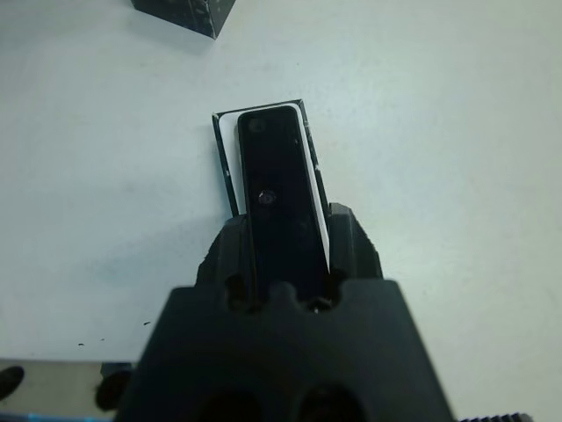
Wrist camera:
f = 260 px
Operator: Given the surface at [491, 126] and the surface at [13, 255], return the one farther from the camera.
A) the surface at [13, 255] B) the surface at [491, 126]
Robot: B) the surface at [491, 126]
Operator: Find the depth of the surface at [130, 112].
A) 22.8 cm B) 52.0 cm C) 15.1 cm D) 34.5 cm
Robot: C) 15.1 cm
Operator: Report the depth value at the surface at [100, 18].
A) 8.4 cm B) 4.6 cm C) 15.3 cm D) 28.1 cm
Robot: C) 15.3 cm
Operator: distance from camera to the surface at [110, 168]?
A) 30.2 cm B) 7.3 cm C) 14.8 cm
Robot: C) 14.8 cm
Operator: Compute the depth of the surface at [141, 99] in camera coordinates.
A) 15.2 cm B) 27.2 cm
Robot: A) 15.2 cm
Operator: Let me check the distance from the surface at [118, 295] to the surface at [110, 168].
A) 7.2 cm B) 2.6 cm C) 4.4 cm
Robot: A) 7.2 cm
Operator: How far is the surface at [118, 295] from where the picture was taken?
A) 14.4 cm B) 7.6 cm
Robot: A) 14.4 cm
